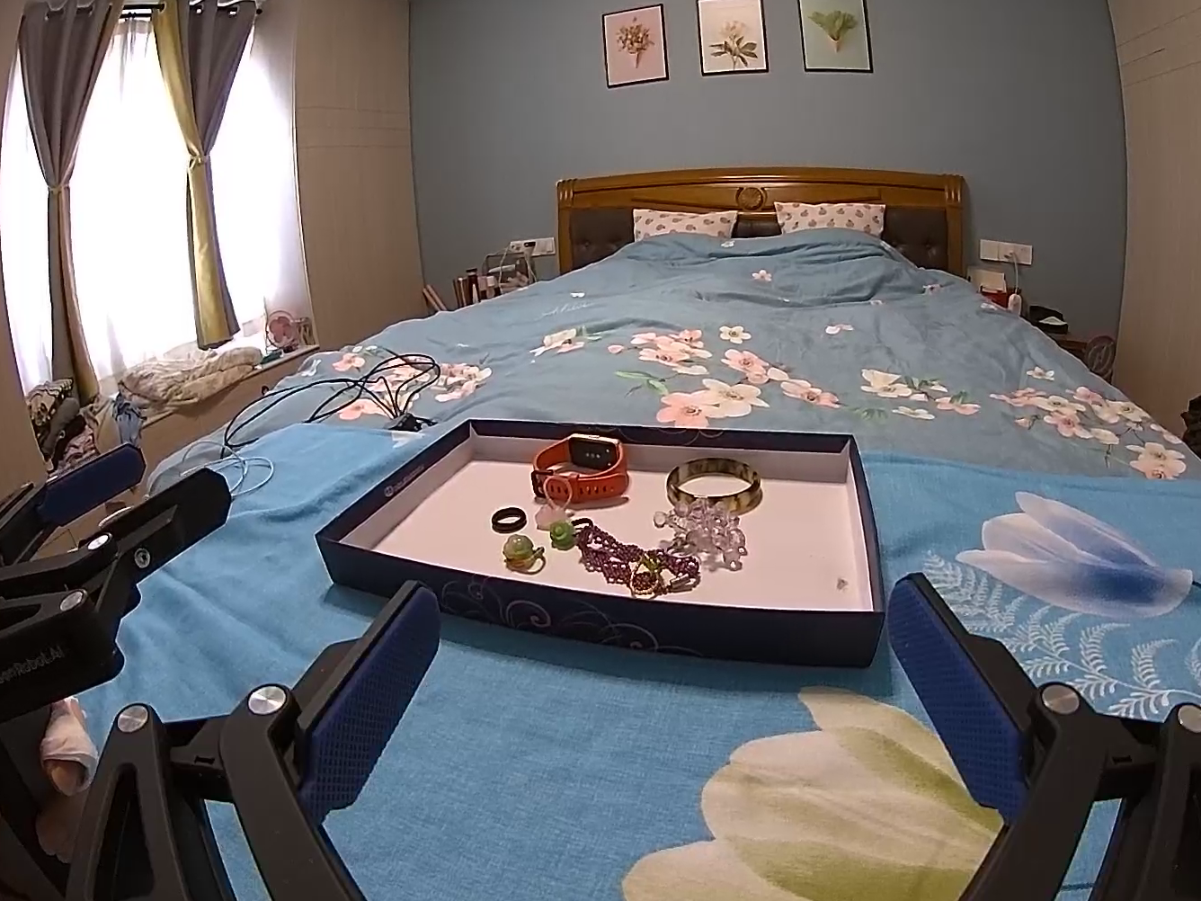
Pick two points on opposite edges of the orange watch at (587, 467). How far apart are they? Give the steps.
True size: about 6.8 cm
Edges: (531, 476), (625, 461)
Apparent size = sqrt((625 - 531)^2 + (476 - 461)^2) = 95 px
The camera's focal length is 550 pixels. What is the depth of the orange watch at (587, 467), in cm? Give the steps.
Distance from the camera = focal length * true size / apparent size = 550 * 6.8 / 95 = 39.4 cm
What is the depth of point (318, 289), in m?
2.177
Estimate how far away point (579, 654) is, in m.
0.235
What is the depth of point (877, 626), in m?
0.203
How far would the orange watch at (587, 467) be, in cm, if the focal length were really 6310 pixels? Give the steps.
Distance from the camera = focal length * true size / apparent size = 6310 * 6.8 / 95 = 451.7 cm
